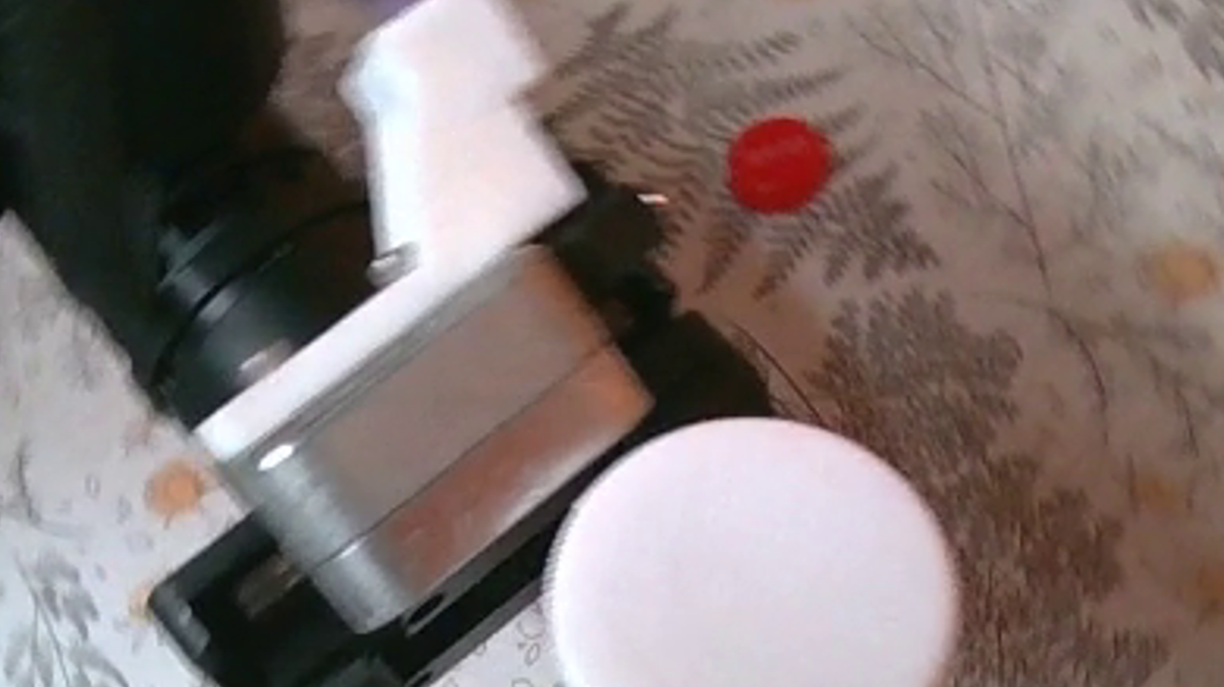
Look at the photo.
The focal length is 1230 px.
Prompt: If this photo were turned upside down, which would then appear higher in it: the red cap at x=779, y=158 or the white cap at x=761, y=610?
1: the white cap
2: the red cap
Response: 1

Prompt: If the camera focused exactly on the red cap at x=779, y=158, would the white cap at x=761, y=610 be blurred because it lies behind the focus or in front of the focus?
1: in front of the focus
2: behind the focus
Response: 1

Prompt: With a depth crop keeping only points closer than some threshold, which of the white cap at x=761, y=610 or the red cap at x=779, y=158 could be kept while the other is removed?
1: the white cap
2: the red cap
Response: 1

